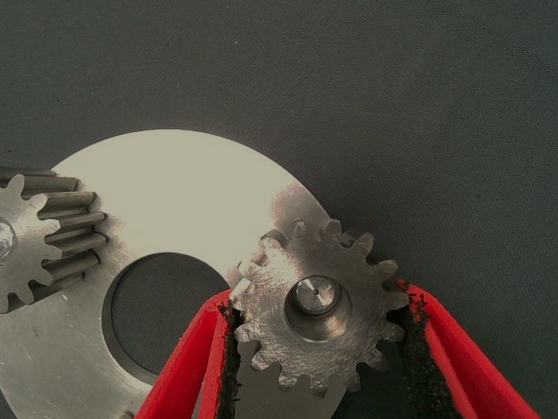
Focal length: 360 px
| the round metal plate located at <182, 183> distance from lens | 12.9 cm |
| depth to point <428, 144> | 13.3 cm |
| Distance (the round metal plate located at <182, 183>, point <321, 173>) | 5.2 cm |
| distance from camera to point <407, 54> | 13.1 cm |
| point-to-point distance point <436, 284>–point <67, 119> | 15.6 cm |
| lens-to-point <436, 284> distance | 13.7 cm |
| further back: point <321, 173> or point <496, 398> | Point <321, 173> |
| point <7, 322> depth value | 13.6 cm |
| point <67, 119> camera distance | 13.6 cm |
